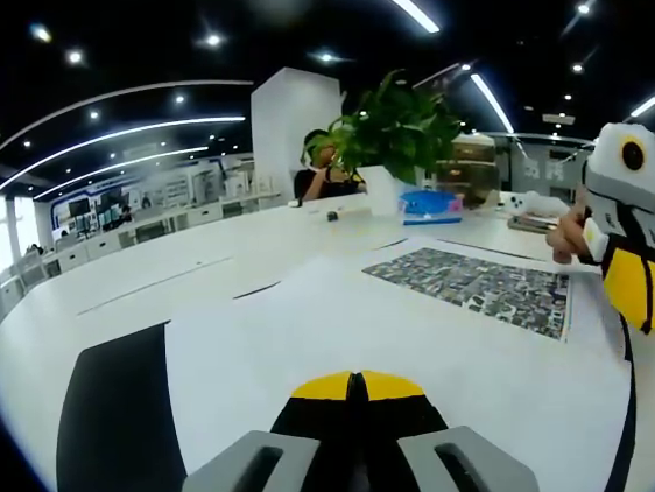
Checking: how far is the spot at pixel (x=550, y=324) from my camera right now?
110 millimeters
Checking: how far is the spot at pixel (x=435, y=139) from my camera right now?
461 millimeters
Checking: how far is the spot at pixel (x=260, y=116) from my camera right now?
3353 millimeters
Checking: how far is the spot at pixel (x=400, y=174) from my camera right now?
497 millimeters
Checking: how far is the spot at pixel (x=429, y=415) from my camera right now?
59 millimeters
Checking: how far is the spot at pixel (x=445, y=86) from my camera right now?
1261 millimeters
